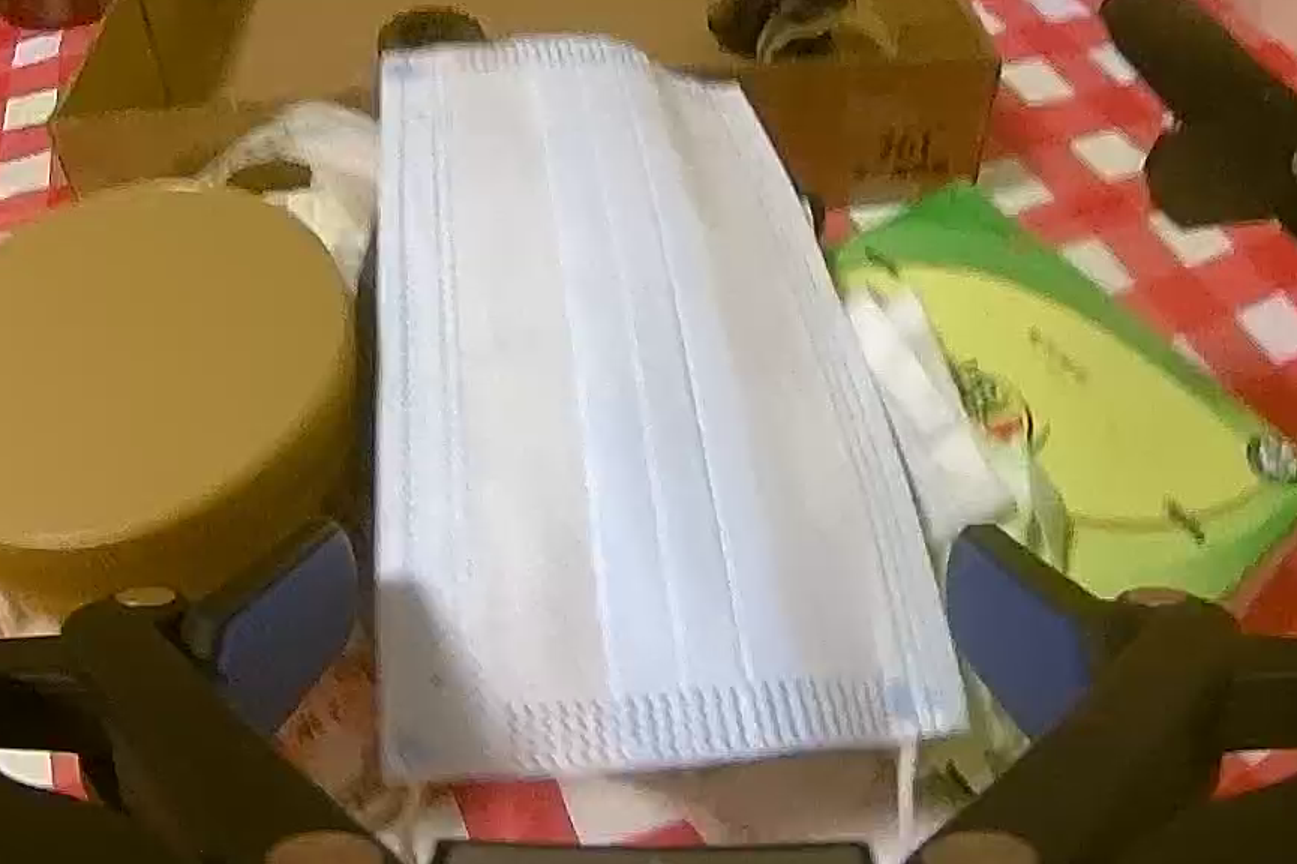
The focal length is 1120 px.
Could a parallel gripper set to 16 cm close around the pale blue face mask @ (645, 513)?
yes
